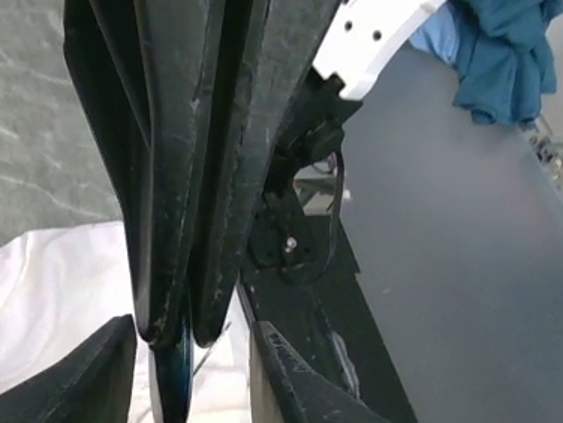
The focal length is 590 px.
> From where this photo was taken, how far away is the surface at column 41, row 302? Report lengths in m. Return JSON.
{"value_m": 0.402}
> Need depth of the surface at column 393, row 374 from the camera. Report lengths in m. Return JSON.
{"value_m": 0.523}
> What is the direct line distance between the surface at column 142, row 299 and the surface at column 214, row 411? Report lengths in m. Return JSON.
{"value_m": 0.335}
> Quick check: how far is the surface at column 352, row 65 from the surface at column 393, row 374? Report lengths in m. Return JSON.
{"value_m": 0.266}
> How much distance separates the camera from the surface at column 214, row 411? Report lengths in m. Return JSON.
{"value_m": 0.414}
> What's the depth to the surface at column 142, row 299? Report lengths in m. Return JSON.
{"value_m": 0.106}
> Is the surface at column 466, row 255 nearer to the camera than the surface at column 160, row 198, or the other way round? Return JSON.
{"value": "surface at column 160, row 198"}
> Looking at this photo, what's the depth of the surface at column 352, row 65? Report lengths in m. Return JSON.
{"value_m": 0.447}
